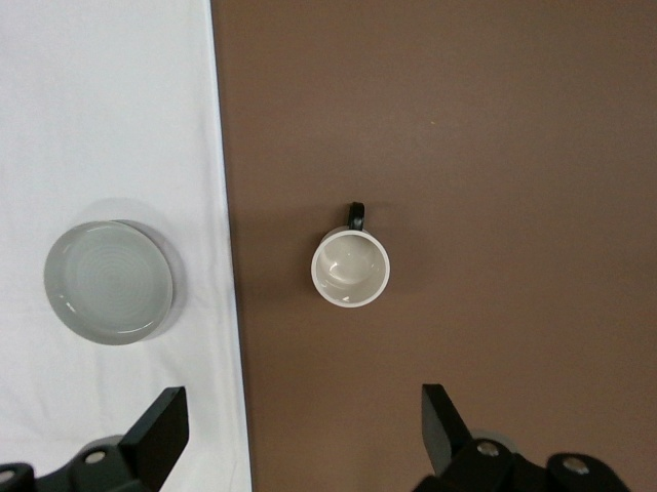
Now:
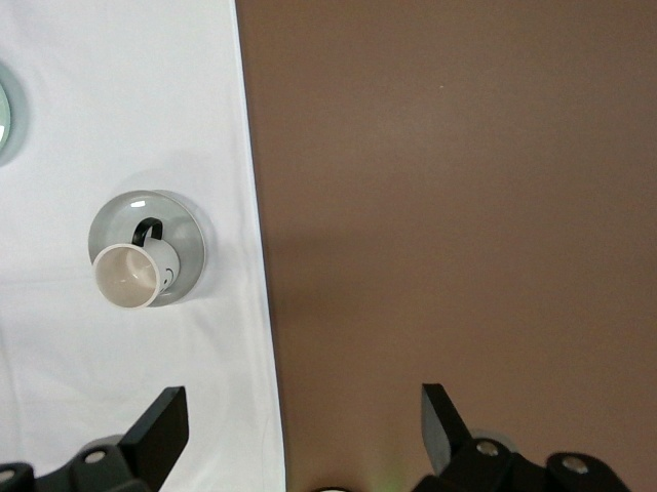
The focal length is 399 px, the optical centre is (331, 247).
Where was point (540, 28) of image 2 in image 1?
[540, 66]
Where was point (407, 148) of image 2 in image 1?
[393, 186]
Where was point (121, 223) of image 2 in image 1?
[81, 254]
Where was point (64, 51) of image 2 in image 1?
[19, 64]
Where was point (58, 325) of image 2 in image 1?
[9, 359]
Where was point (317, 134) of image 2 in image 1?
[297, 168]
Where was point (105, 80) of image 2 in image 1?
[66, 98]
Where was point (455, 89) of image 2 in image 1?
[447, 127]
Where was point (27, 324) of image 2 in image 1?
out of view
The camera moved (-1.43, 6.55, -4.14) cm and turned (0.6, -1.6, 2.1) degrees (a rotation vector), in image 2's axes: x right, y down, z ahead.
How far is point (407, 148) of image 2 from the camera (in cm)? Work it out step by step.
Match in image 1: (393, 186)
Lens distortion: small
Corrected for the turn = (393, 186) rotated by (-0.6, 1.6, -2.1) degrees = (402, 188)
Disparity in y = 188 - 148 = 40 px
Pixels from centre = 188 - 247 = -59 px
Depth = (focal length * move down - pixels from centre * move ahead) / disparity = (399 * 6.55 - (-59) * (-4.14)) / 40 = (2613.45 - 244.26) / 40 = 2369.19 / 40 = 59.2 cm
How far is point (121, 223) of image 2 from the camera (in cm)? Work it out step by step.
Match in image 1: (81, 254)
Lens distortion: small
Corrected for the turn = (81, 254) rotated by (-0.6, 1.6, -2.1) degrees = (97, 267)
Disparity in y = 267 - 223 = 44 px
Pixels from centre = 267 - 247 = 20 px
Depth = (focal length * move down - pixels from centre * move ahead) / disparity = (399 * 6.55 - 20 * (-4.14)) / 44 = (2613.45 - (-82.8)) / 44 = 2696.25 / 44 = 61.3 cm
